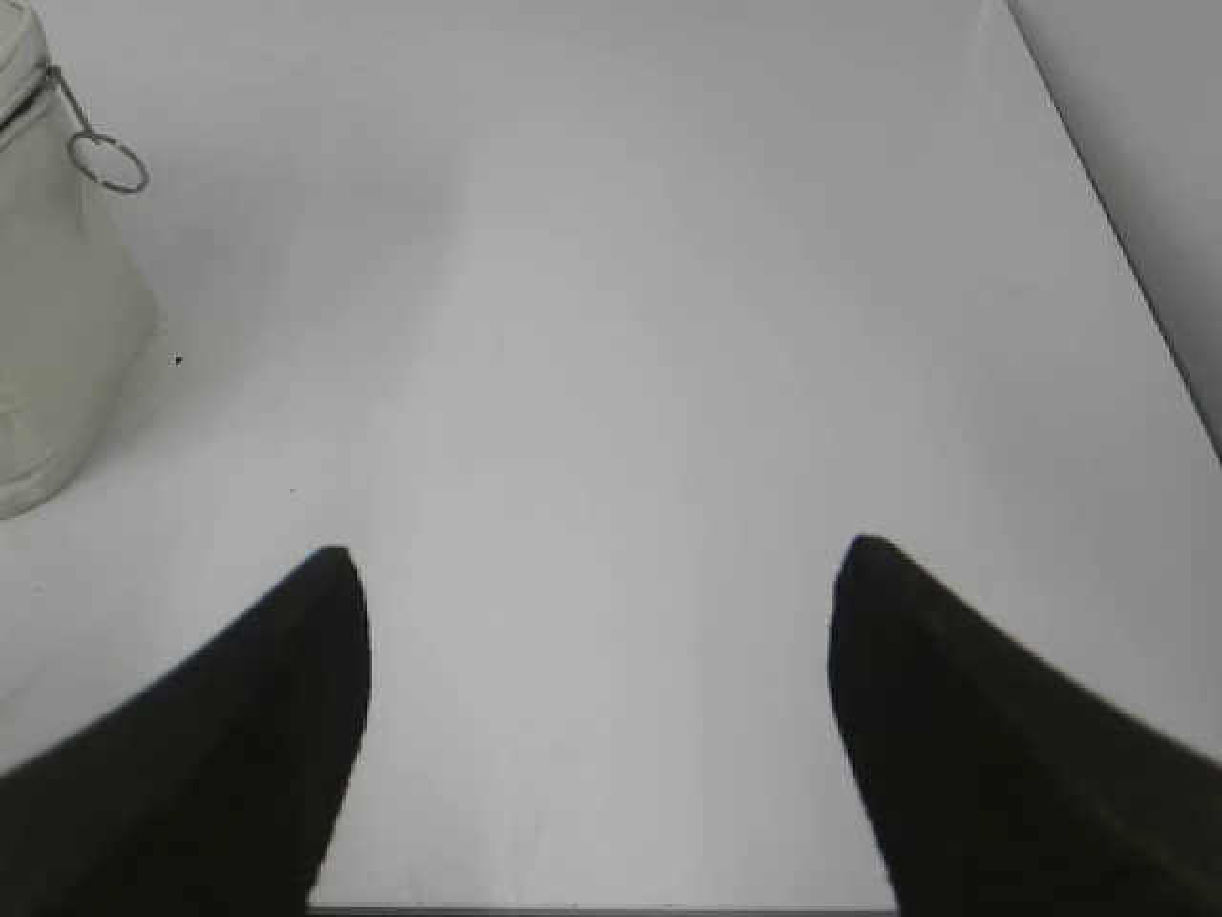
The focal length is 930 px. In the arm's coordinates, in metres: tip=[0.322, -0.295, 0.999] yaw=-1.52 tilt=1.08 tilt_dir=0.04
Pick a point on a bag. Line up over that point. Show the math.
Bag: at (58, 344)
Spot straight below the gripper: below the image
Offset right in the image ≈ -0.186 m
Offset up in the image ≈ 0.177 m
Image right, in the arm's axes = (cos(yaw), sin(yaw)) = (cos(-1.52), sin(-1.52)) = (0.051, -0.999)
Image up, in the arm's axes = (-sin(yaw), cos(yaw)) = (0.999, 0.051)
Move = offset right × image right + offset up × image up = -0.186 × (0.051, -0.999) + 0.177 × (0.999, 0.051) = (0.167, 0.195) m
Target = tip + move = (0.322, -0.295) + (0.167, 0.195) = (0.489, -0.100) m
Length of the move = √(0.167² + 0.195²) = 0.257 m
Lined up already (within 0.02 m)? 0.257 ≥ 0.02, so no
